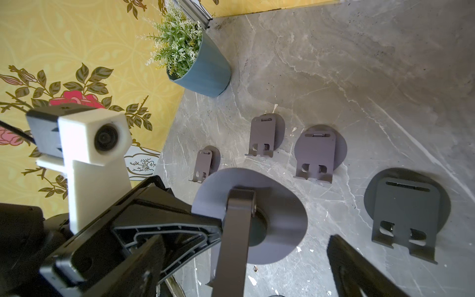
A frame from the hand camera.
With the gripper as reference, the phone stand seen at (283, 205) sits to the right.
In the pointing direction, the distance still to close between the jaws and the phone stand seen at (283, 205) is 22mm.
